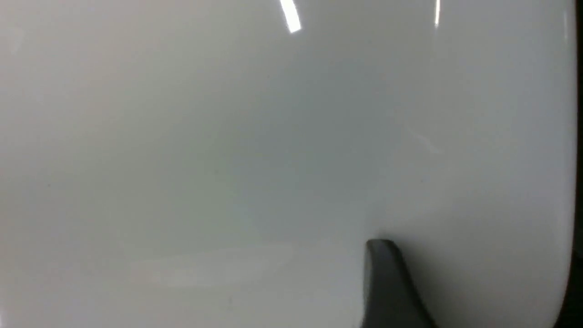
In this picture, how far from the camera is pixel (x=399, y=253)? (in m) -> 0.108 meters from the camera.
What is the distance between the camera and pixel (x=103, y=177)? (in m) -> About 0.149 meters from the camera.
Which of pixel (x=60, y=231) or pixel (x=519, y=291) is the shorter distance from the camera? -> Pixel (x=519, y=291) is closer to the camera.
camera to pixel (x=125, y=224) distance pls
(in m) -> Roughly 0.154 meters from the viewpoint.
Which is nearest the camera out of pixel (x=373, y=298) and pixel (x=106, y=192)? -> pixel (x=373, y=298)
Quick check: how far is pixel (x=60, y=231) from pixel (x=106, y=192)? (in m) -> Straight line: 0.028 meters.
